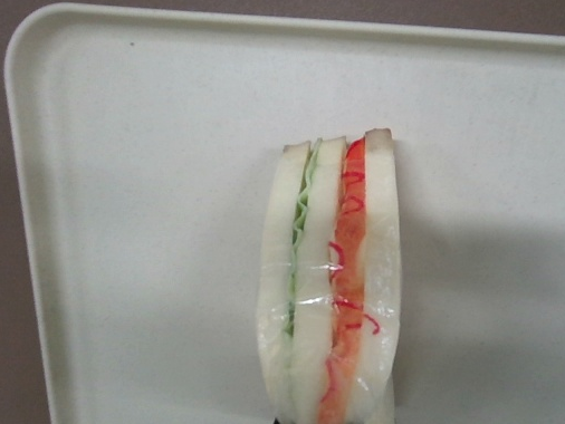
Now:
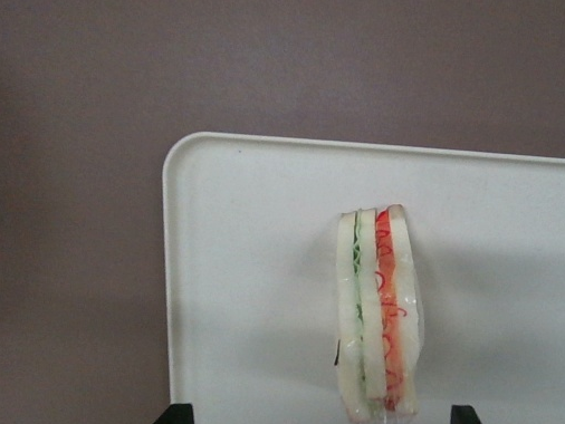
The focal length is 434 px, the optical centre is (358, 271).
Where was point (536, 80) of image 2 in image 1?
out of view
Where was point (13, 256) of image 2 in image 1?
out of view
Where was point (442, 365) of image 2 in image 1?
[454, 389]
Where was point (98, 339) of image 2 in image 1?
out of view
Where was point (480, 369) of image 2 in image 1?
[513, 397]
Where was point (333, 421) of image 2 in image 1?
out of view
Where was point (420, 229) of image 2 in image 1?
[423, 173]
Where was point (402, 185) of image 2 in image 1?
[394, 99]
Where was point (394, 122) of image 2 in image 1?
out of view
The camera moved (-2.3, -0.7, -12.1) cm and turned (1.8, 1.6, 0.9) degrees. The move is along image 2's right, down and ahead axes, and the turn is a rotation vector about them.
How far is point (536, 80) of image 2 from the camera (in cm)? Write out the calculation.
Match in image 1: out of view, so can't triangulate
Depth by eye ~ 29.2 cm
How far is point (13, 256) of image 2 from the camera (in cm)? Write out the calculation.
Match in image 1: out of view, so can't triangulate
Depth by eye ~ 34.2 cm
